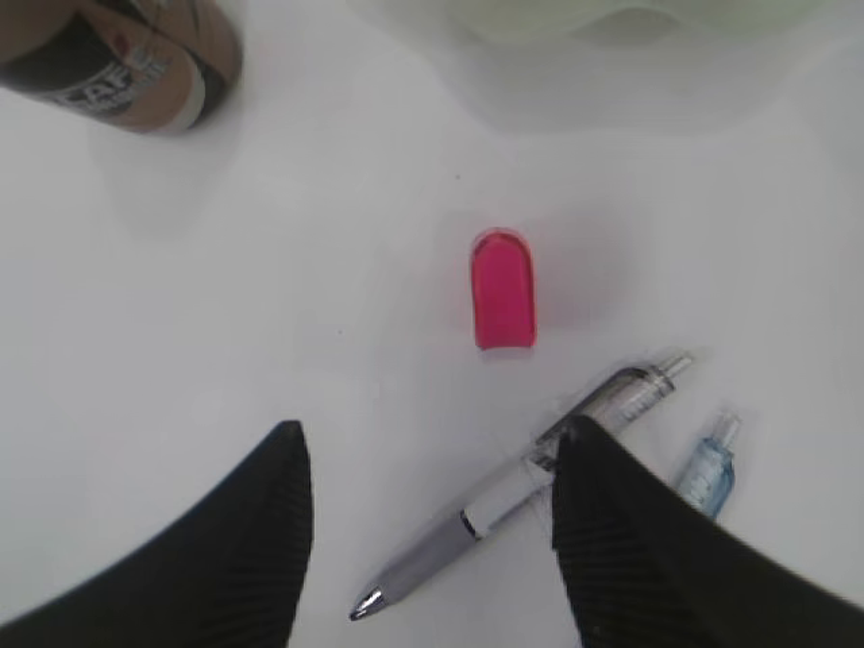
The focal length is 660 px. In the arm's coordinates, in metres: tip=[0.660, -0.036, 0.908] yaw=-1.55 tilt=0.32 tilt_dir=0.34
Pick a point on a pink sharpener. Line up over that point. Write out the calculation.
Pink sharpener: at (502, 270)
Where the gripper would land: (456, 329)
Offset right in the image ≈ 0.015 m
Offset up in the image ≈ 0.024 m
Image right, in the arm's axes = (cos(yaw), sin(yaw)) = (cos(-1.55), sin(-1.55)) = (0.021, -1.000)
Image up, in the arm's axes = (-sin(yaw), cos(yaw)) = (1.000, 0.021)
Move = offset right × image right + offset up × image up = 0.015 × (0.021, -1.000) + 0.024 × (1.000, 0.021) = (0.024, -0.014) m
New position = tip + move = (0.660, -0.036) + (0.024, -0.014) = (0.684, -0.050) m
Distance to move = √(0.024² + (-0.014)²) = 0.028 m
Lined up before moving (within 0.02 m)? 0.028 ≥ 0.02, so no
